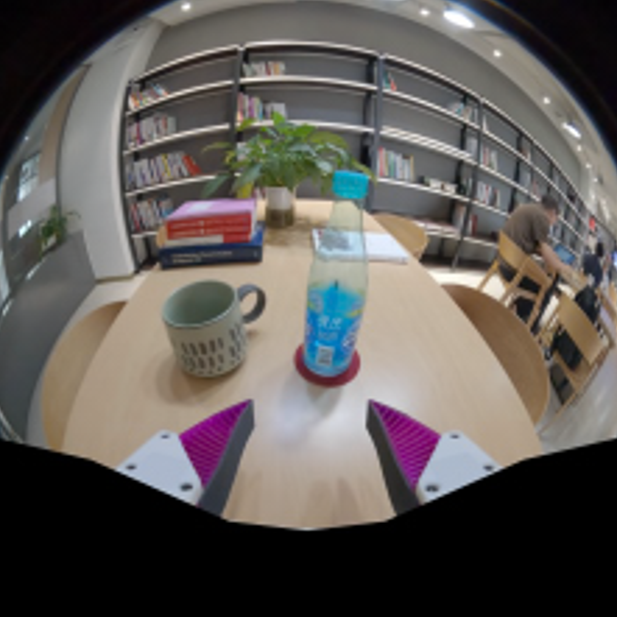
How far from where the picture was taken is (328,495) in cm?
17.7

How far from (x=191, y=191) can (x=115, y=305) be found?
1850 millimetres

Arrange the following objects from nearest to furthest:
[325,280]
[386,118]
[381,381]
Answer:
[325,280] → [381,381] → [386,118]

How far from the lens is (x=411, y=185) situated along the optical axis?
1702mm

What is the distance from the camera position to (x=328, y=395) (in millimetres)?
274

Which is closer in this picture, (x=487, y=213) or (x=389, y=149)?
(x=389, y=149)

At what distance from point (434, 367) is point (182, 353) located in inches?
12.88

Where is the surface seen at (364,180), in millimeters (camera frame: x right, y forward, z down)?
(45, 173, -103)

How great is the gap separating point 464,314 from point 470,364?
309 mm

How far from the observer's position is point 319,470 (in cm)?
20.0

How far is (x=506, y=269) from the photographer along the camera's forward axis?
1.333m

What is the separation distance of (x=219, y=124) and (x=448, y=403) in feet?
7.449

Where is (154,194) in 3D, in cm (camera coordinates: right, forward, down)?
(-145.4, 177.5, -108.6)

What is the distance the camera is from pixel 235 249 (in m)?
0.504

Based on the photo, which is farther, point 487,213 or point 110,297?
point 487,213

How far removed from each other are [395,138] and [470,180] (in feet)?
2.916

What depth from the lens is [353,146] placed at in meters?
1.750

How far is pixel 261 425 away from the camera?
237 millimetres

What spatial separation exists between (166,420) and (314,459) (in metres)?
0.171

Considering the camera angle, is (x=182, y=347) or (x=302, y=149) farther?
(x=302, y=149)

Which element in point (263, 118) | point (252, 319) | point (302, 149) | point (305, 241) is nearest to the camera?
point (252, 319)

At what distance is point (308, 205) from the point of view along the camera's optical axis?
1000mm

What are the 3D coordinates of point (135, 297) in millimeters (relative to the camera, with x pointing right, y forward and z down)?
(-357, 410, -23)
